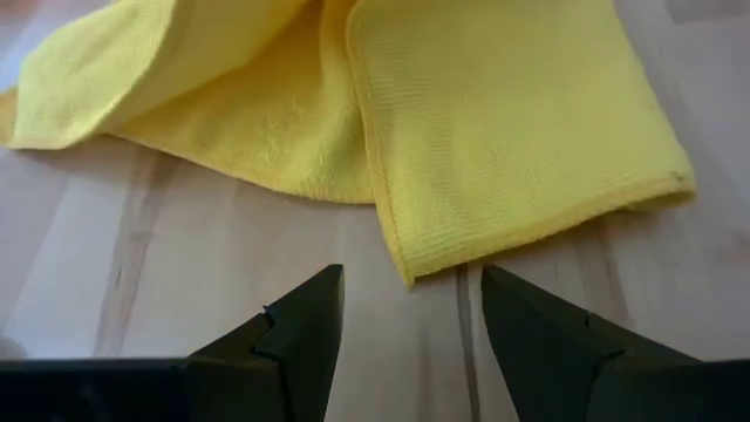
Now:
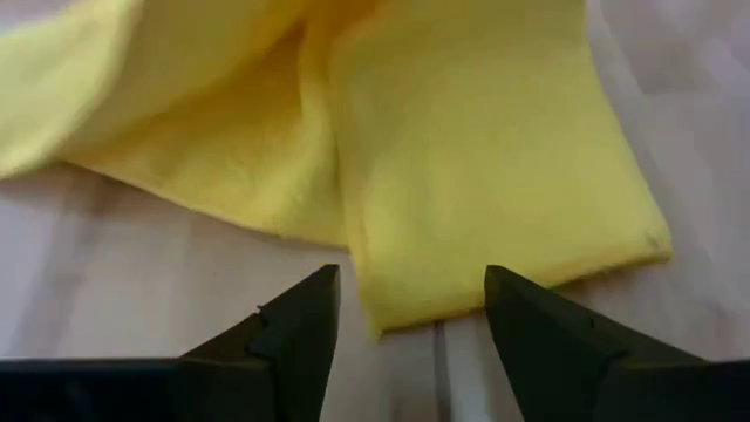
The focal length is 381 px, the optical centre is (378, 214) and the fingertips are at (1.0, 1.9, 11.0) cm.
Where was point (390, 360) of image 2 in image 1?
[421, 307]
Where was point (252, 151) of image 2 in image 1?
[280, 119]
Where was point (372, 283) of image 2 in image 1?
[399, 236]
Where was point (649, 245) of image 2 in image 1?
[673, 181]
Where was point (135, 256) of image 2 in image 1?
[191, 218]
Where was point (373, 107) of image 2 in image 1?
[394, 70]
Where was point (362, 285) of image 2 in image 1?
[391, 239]
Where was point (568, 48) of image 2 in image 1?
out of view
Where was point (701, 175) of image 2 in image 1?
[733, 105]
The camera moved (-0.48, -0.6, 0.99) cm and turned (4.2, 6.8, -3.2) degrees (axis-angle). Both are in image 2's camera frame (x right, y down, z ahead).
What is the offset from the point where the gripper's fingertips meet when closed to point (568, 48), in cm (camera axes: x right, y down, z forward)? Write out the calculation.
Same point in image 1: out of view, so can't triangulate
Depth by eye ≈ 15.0 cm
Right of the camera = (x - centre x) × depth / focal length = (568 - 378) × 15.0 / 381 = 7.5 cm
Down from the camera = (y - centre y) × depth / focal length = (48 - 214) × 15.0 / 381 = -6.5 cm
From the fingertips = (right, down, depth) - fingertips = (7.5, -6.5, 15.0) - (1.0, 1.9, 11.0) = (6.5, -8.4, 4.0) cm
Between the fingers? no
